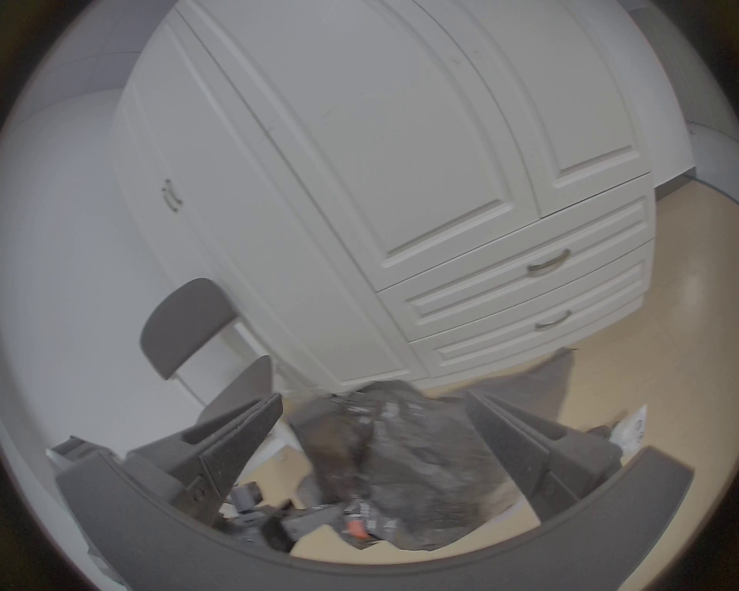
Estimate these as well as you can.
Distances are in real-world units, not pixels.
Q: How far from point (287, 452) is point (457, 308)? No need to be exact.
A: 960 millimeters.
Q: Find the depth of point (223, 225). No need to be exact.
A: 459 millimeters.
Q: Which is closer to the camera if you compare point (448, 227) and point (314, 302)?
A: Point (448, 227).
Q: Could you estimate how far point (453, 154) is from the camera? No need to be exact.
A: 291 millimeters.
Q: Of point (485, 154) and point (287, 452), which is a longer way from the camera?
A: Point (287, 452).
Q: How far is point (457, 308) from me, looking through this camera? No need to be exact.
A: 461 millimeters.
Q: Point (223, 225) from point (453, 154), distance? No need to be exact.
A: 584 millimeters.
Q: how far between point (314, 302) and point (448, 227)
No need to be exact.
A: 384 millimeters.
